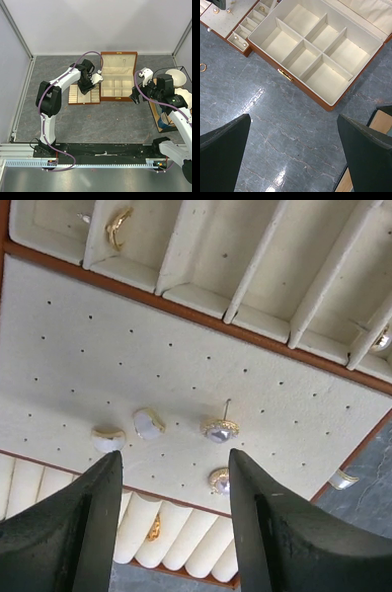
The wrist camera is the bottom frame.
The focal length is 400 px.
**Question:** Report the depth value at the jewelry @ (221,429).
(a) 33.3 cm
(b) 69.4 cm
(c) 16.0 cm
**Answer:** (c)

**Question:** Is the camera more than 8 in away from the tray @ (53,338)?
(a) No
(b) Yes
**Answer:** (a)

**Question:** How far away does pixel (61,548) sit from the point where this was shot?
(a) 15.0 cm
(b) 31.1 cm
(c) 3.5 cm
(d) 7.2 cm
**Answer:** (d)

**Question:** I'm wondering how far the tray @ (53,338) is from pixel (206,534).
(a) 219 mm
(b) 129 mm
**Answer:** (b)

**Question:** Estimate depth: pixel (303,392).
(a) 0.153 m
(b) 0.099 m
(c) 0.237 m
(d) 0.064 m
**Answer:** (a)

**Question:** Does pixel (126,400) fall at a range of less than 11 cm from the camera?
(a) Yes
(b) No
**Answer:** (b)

